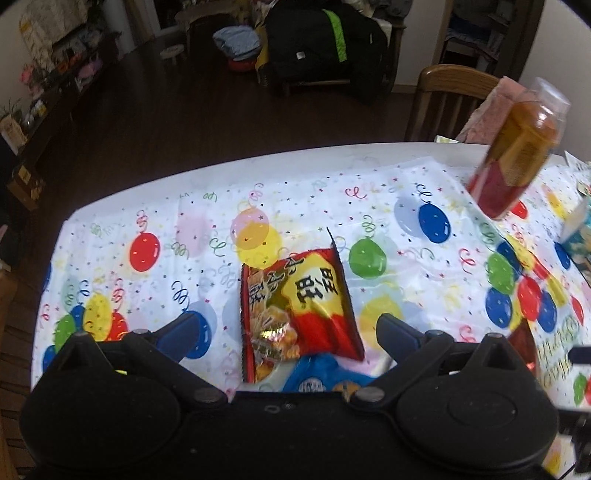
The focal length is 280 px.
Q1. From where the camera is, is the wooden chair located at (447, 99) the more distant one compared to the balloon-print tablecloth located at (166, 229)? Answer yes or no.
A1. Yes.

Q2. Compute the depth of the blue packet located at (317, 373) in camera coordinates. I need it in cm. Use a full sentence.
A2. From where the picture was taken, the blue packet located at (317, 373) is about 19.5 cm away.

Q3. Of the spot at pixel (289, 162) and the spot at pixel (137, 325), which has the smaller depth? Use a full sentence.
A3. Checking the spot at pixel (289, 162) against the spot at pixel (137, 325), the one with less depth is the spot at pixel (137, 325).

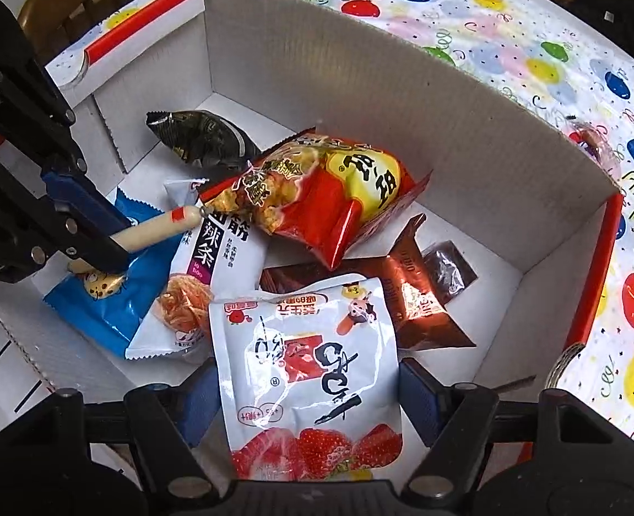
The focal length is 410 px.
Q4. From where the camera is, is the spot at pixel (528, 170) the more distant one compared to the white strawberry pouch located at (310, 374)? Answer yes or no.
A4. Yes.

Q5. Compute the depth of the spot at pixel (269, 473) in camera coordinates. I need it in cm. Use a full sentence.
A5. From where the picture was taken, the spot at pixel (269, 473) is about 12.5 cm away.

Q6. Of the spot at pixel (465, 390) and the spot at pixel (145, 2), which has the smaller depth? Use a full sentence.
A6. Checking the spot at pixel (465, 390) against the spot at pixel (145, 2), the one with less depth is the spot at pixel (465, 390).

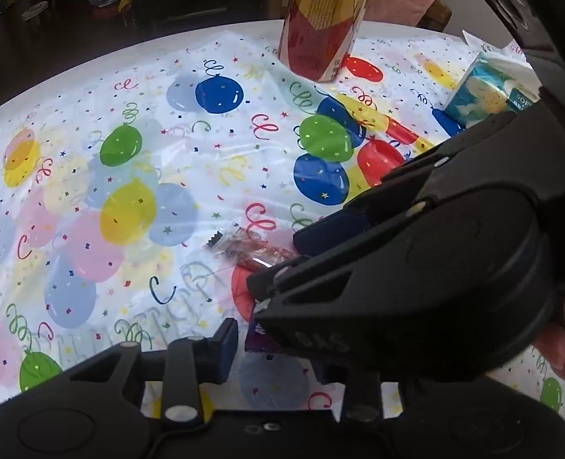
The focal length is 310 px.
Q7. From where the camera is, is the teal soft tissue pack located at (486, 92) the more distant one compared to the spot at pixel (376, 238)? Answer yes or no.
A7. Yes.

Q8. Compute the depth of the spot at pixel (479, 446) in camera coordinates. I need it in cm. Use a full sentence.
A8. From where the picture was taken, the spot at pixel (479, 446) is about 3.8 cm away.

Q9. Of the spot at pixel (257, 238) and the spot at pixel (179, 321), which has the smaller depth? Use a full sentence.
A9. Checking the spot at pixel (257, 238) against the spot at pixel (179, 321), the one with less depth is the spot at pixel (179, 321).

